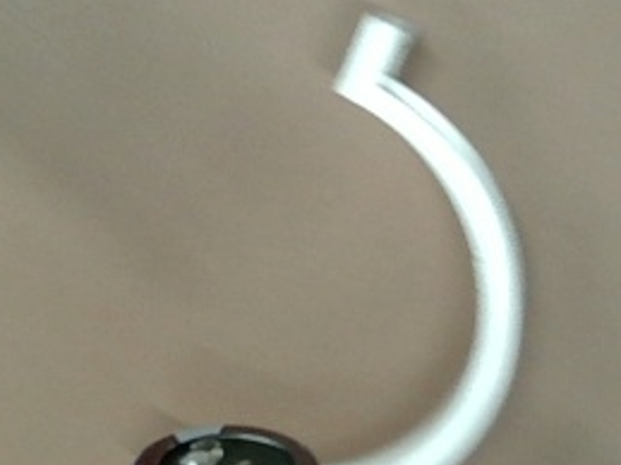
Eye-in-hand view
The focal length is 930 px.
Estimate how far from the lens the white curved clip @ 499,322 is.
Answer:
approx. 11.7 inches
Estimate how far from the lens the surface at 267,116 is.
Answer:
approx. 12.9 inches
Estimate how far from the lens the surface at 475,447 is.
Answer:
approx. 13.1 inches
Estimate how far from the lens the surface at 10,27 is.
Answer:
approx. 13.6 inches
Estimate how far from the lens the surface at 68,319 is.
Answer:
approx. 14.5 inches
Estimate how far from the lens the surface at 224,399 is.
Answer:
approx. 14.0 inches
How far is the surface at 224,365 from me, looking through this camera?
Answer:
approx. 13.9 inches
